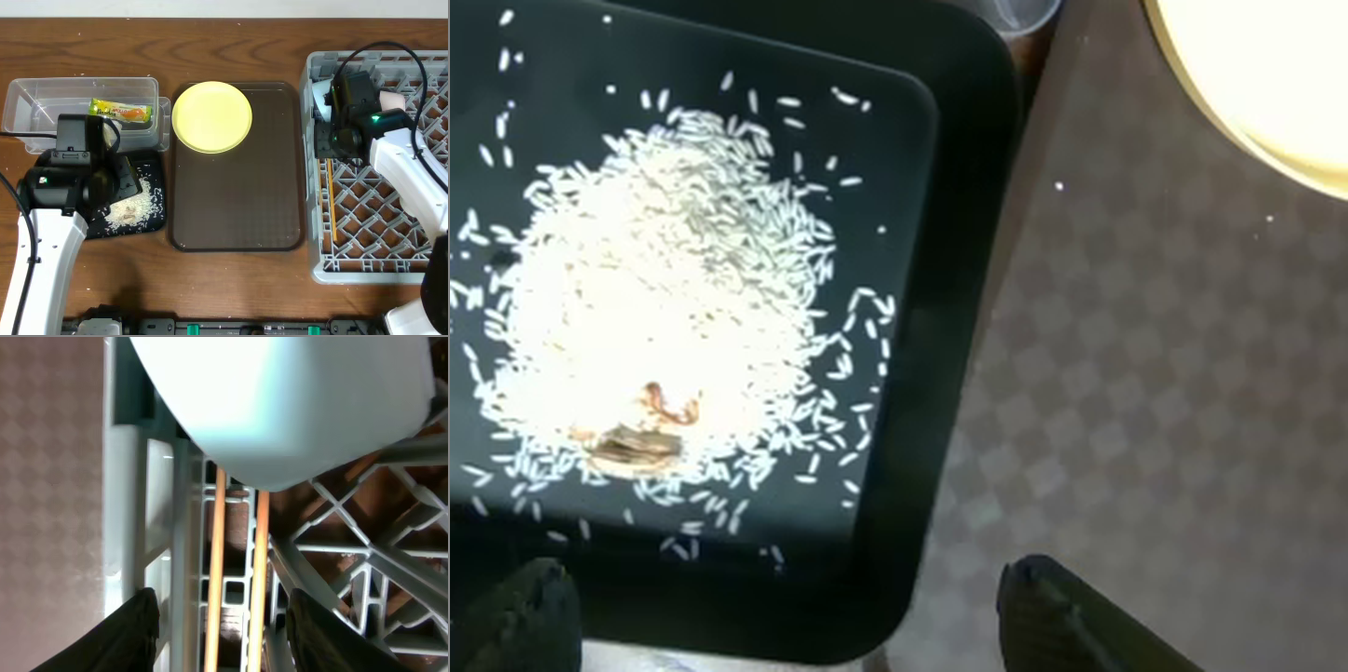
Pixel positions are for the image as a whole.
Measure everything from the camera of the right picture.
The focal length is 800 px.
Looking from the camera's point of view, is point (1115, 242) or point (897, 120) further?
point (1115, 242)

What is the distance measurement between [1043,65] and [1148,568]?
176 millimetres

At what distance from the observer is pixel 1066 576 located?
8.9 cm

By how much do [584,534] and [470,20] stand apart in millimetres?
158

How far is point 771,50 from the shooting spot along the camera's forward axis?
235mm

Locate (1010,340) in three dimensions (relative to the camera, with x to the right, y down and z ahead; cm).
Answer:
(3.5, 0.1, 26.6)

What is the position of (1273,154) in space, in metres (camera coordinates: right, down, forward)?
(0.121, -0.060, 0.277)

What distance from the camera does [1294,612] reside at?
311 millimetres

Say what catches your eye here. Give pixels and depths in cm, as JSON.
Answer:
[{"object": "white rice scraps", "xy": [656, 331], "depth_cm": 23.5}]

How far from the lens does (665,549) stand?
0.812 ft

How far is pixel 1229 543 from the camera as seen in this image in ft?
0.983

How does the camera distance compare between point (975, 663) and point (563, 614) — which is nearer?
point (563, 614)

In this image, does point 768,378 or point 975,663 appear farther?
point 975,663

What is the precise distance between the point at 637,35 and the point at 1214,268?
0.664ft

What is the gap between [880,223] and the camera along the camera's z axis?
9.95 inches

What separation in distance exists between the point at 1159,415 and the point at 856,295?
0.113 meters

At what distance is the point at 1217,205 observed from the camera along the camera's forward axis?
0.919 feet

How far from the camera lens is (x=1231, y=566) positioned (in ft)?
0.988
